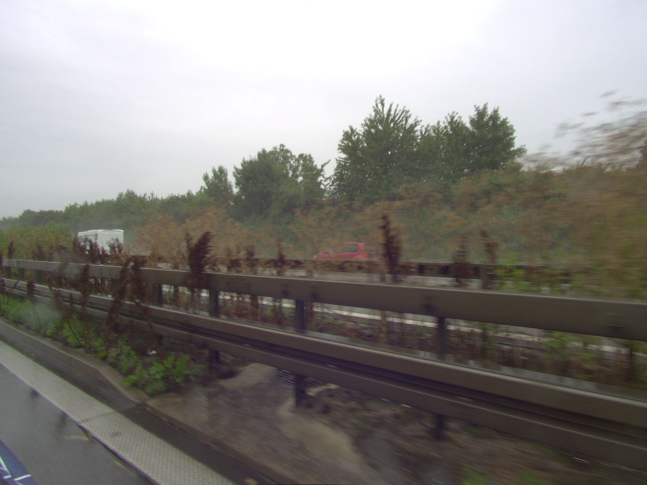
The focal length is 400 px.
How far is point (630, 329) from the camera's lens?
2021 millimetres

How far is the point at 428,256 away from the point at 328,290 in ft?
5.54

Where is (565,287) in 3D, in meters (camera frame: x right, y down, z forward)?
(2.01, 0.36, 3.44)

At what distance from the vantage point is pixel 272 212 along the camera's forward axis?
40898 millimetres

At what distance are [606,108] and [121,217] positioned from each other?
81.5m

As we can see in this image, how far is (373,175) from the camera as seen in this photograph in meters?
35.0

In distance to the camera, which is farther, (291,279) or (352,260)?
(352,260)

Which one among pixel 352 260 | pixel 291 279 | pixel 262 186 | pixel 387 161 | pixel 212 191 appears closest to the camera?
pixel 291 279

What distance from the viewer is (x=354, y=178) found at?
35.3 m

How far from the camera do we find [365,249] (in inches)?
182

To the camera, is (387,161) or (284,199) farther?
(284,199)

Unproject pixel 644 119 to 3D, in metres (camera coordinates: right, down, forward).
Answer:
(2.24, -0.84, 2.89)

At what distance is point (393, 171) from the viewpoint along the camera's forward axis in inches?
1366

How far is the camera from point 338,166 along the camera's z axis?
39732 mm

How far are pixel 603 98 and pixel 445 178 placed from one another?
3161cm

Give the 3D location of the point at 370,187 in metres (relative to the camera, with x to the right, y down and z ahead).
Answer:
(3.92, -4.52, 34.14)

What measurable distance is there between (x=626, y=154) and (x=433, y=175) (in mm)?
30854

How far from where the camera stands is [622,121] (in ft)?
9.72

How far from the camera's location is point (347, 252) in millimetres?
4646

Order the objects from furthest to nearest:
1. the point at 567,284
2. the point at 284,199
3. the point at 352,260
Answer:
the point at 284,199 > the point at 352,260 > the point at 567,284

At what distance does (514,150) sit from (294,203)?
67.4ft

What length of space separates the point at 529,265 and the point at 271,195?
45.0m

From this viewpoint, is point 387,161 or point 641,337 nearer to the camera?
point 641,337
